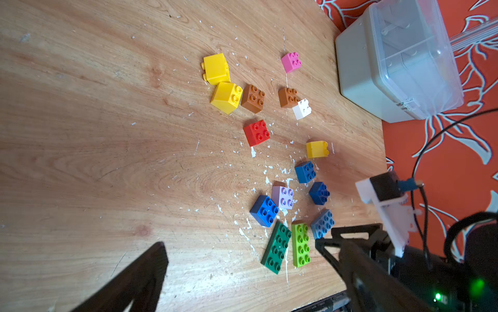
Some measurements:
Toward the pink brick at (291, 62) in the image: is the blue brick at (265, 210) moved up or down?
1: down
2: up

2

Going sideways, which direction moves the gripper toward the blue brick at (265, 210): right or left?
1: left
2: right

2

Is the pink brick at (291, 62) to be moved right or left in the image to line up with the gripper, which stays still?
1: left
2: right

1

